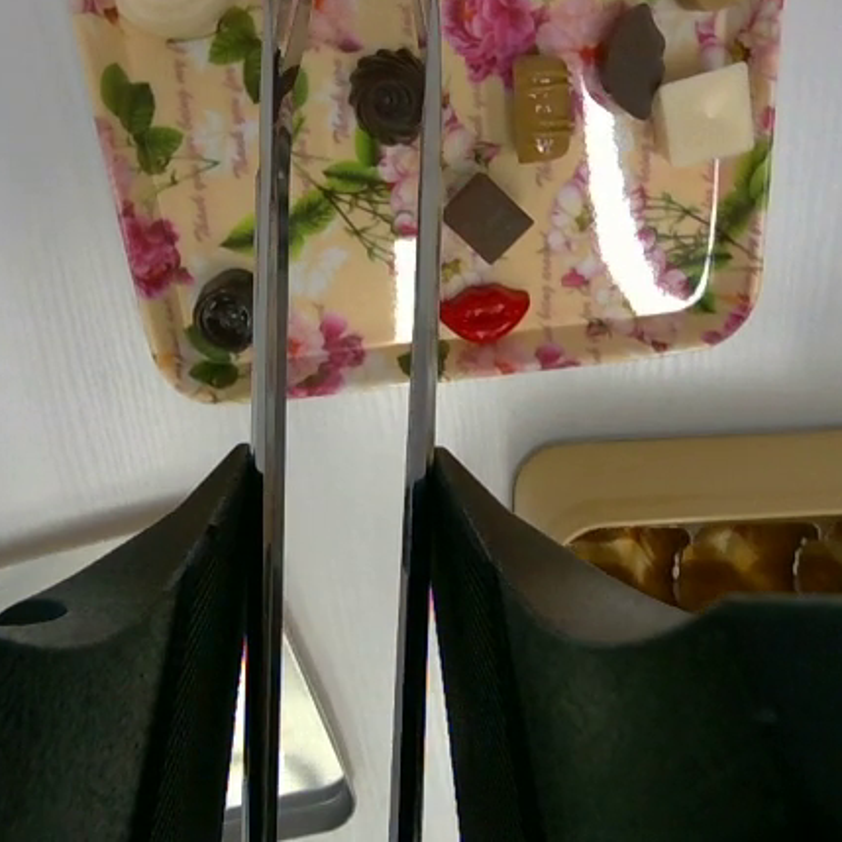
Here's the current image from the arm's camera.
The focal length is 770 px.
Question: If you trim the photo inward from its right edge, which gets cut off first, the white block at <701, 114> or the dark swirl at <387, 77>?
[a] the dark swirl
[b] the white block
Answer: b

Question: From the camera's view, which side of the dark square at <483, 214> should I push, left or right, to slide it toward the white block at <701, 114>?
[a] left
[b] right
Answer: a

